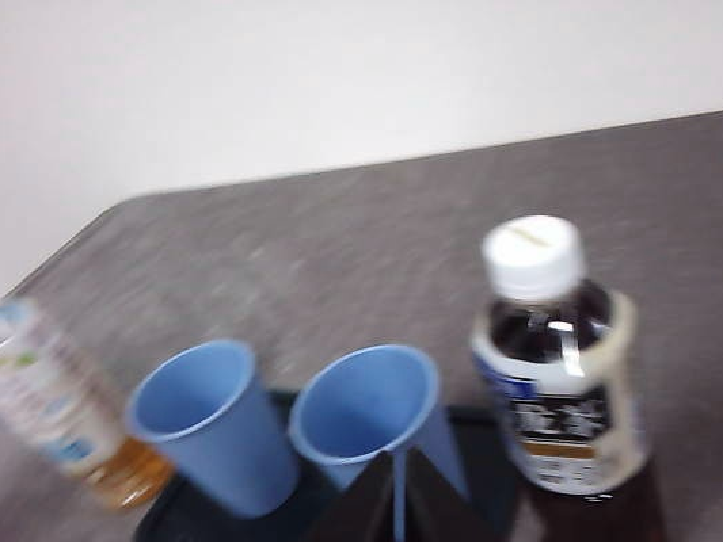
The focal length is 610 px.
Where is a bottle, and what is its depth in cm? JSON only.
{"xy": [552, 342], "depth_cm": 21.7}
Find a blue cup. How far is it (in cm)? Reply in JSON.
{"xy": [197, 385], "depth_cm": 43.0}
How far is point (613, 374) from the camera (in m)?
0.213
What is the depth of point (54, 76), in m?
0.926
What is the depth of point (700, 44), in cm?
59.9
